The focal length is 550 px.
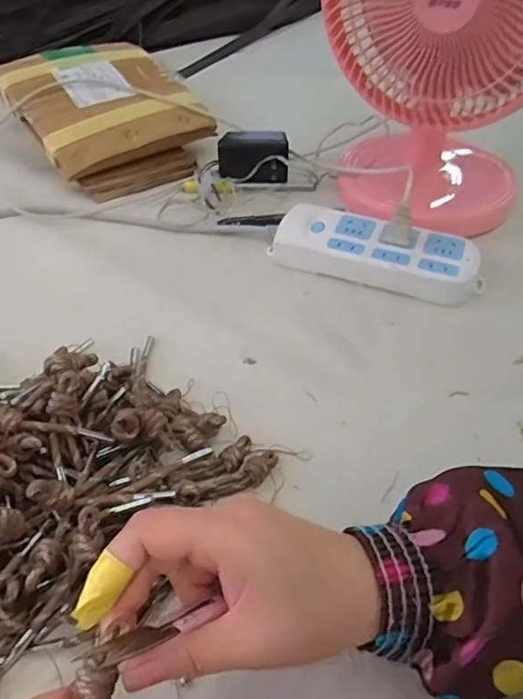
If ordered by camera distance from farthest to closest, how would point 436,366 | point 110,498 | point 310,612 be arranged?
point 436,366, point 110,498, point 310,612

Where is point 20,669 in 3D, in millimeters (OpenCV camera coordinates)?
(-124, 164, 291)

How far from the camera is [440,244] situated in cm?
49.7

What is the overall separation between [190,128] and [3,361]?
0.336 metres

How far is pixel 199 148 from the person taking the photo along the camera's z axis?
64.9 centimetres

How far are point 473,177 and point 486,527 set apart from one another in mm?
459

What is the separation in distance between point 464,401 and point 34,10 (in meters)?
0.908

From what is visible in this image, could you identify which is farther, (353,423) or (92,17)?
(92,17)

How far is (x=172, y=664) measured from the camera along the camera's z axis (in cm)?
22.0

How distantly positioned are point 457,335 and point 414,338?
0.125 ft

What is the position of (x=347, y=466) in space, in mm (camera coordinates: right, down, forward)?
(59, 79, 376)

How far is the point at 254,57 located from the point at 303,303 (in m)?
0.610

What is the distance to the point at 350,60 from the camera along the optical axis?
1.618 ft

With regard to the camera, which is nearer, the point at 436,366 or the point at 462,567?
the point at 462,567

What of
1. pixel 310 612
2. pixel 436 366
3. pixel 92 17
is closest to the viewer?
pixel 310 612

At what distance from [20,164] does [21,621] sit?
18.80 inches

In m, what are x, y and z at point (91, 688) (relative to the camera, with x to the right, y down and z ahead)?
(-0.063, 0.126, 0.211)

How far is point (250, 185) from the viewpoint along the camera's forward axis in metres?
0.604

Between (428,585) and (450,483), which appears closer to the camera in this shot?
(428,585)

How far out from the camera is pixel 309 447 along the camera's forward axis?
1.255ft

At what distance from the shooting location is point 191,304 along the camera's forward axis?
47.7 centimetres

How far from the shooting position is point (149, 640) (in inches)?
8.54

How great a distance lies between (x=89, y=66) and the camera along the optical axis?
0.650m
